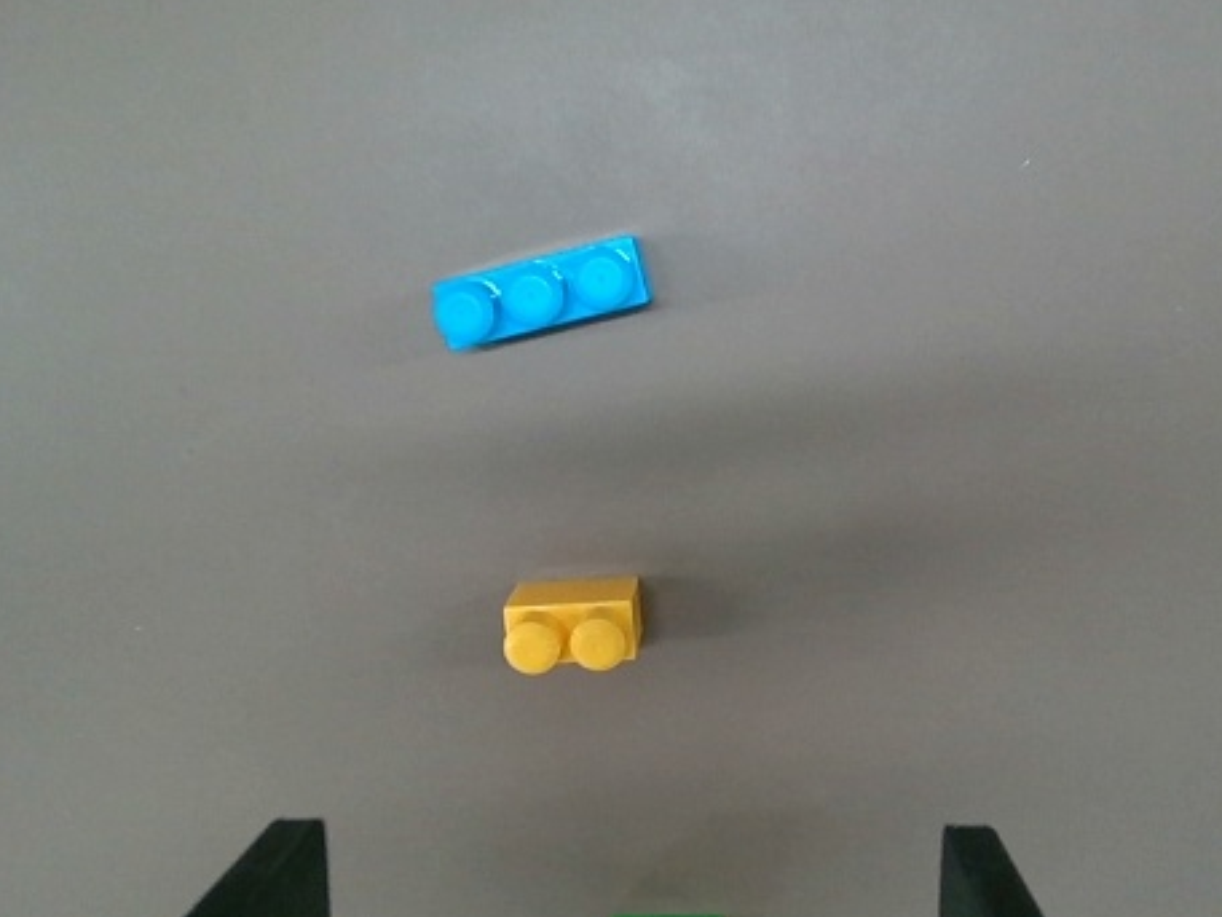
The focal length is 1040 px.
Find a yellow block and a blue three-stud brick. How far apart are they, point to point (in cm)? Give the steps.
Yellow block: pixel (580, 623), depth ≈ 49.7 cm
Blue three-stud brick: pixel (598, 280), depth ≈ 45.7 cm
Difference across the image ≈ 15.8 cm
Depth difference = 49.7 − 45.7 = 4.0 cm
Straight-line distance = √(difference across the image² + depth difference²) = √(15.8² + 4.0²) = 16.3 cm
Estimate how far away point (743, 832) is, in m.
0.567
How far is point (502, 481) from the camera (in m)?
0.526
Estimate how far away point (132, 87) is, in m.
0.485
